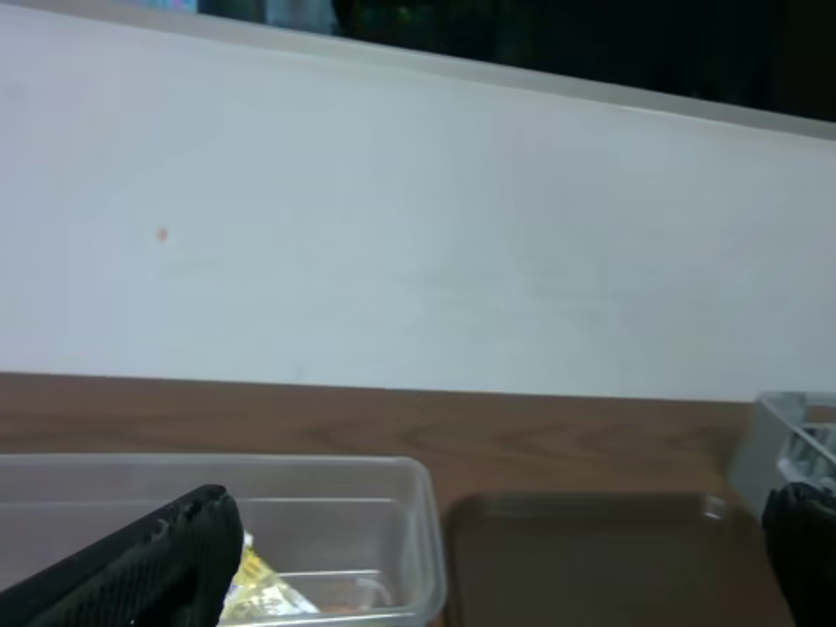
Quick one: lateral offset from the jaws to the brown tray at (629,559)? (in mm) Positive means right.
109
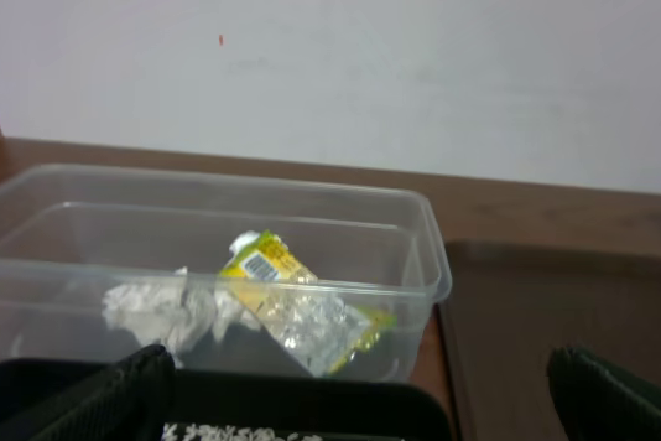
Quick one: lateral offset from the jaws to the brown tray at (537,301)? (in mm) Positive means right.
169
